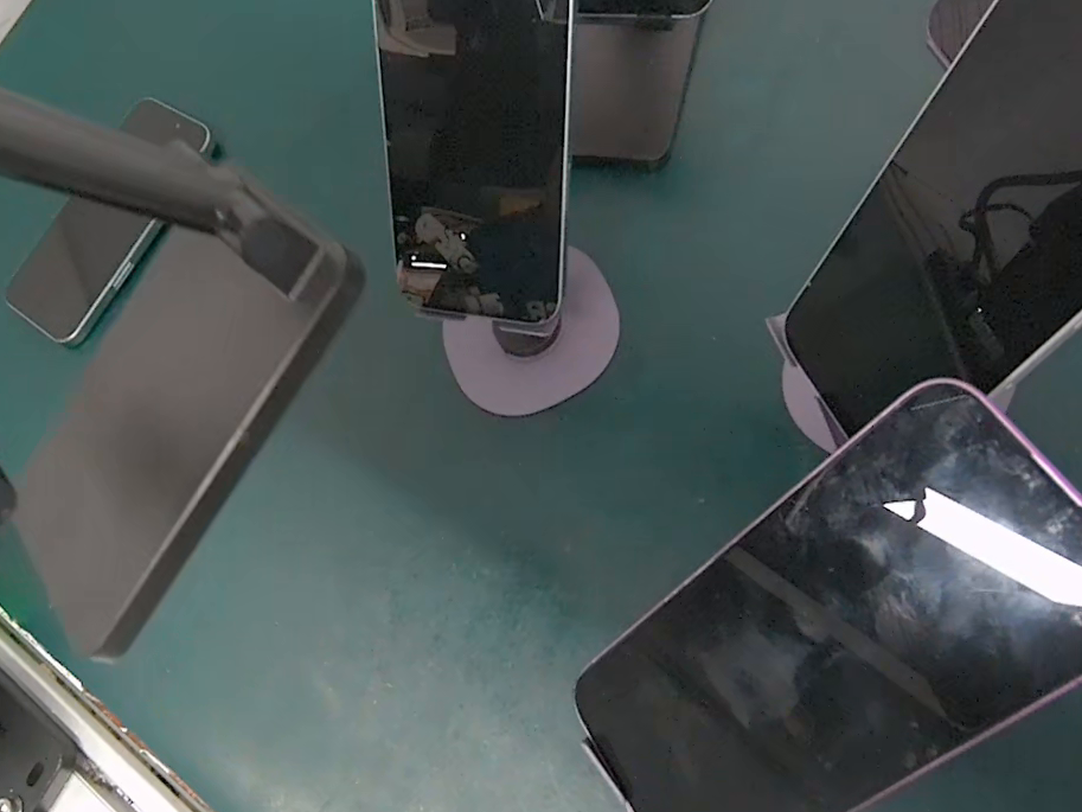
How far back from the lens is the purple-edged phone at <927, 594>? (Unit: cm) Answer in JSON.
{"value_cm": 19.5}
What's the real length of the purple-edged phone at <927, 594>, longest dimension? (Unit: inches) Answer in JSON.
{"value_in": 5.6}
